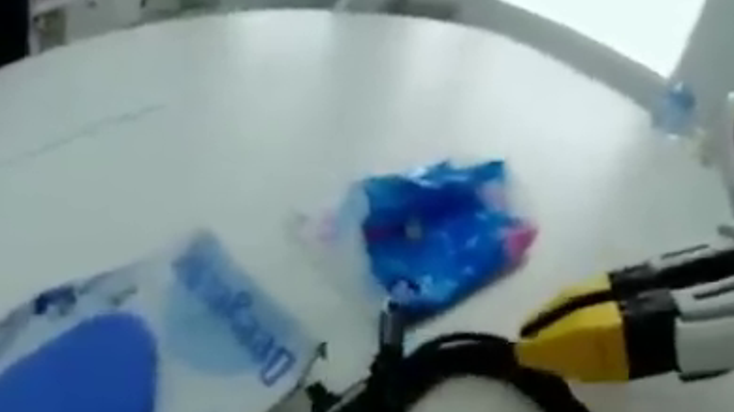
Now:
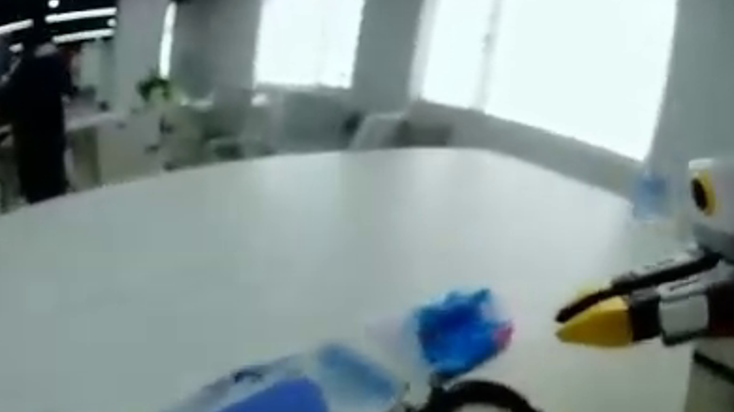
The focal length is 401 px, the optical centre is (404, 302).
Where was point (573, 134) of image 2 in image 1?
[592, 33]
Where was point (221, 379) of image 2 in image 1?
[18, 308]
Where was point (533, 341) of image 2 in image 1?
[564, 258]
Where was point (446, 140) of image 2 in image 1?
[449, 17]
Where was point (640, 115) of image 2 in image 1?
[673, 25]
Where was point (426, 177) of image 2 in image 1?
[421, 40]
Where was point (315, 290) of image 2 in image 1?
[220, 150]
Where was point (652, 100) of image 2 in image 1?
[685, 17]
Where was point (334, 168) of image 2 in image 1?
[308, 22]
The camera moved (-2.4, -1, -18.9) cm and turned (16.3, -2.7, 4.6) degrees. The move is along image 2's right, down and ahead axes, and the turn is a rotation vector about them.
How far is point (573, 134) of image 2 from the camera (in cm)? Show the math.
In image 1: (592, 33)
Lens distortion: too large to triangulate
Estimated depth ≈ 209.1 cm
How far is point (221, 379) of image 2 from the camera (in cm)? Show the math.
In image 1: (18, 308)
Lens distortion: too large to triangulate
Estimated depth ≈ 31.8 cm
